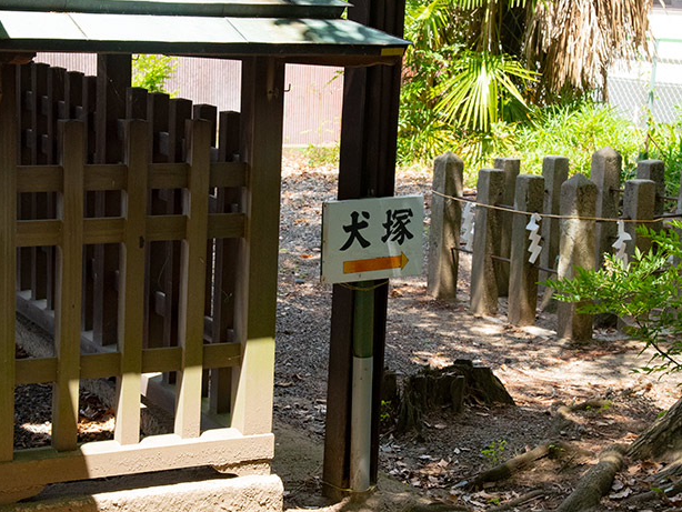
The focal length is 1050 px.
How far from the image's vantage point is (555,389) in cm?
666

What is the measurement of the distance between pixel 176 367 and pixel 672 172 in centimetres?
712

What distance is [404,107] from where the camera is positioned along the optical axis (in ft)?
44.9

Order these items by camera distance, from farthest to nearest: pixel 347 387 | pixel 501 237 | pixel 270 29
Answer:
pixel 501 237 > pixel 347 387 > pixel 270 29

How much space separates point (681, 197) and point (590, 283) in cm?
170

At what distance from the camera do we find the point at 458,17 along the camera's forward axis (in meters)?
13.4

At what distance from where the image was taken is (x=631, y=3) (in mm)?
12804

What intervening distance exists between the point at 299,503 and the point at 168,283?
3.75ft

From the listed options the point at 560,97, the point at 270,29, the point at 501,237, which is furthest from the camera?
the point at 560,97

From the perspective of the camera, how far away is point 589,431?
579 cm

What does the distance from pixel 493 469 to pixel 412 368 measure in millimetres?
1840

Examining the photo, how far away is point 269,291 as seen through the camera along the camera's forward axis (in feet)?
13.8

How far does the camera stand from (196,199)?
4.00 metres

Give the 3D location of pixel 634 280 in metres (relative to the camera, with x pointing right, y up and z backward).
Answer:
(1.59, -0.13, -5.65)

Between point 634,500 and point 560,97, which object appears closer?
point 634,500

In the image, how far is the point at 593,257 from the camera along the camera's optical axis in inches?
296

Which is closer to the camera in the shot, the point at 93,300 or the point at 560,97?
the point at 93,300

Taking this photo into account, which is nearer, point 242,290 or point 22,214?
point 242,290

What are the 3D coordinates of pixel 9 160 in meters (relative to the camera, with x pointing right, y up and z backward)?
(-1.15, 0.33, -3.69)

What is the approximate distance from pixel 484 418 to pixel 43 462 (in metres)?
2.94

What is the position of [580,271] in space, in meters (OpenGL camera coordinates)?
(1.34, -0.09, -5.85)

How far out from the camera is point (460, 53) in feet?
43.7

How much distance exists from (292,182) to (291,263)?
3.75 meters
